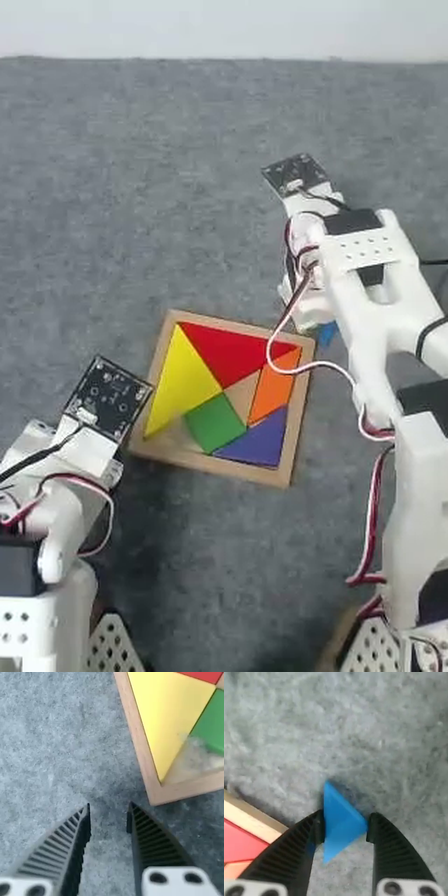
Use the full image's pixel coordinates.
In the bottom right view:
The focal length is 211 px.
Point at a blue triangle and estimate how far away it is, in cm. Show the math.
Position in the image: (340, 821)
Edge pixels: (324, 821), (366, 822)
Size in pixels = sqrt((366 - 324)^2 + (822 - 821)^2) = 42 px
True size ≈ 2.3 cm
Distance = focal length * true size / size in pixels = 211 * 2.3 / 42 = 11.6 cm
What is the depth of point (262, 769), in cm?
11.1
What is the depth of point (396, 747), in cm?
10.8
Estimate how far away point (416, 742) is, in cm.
10.7
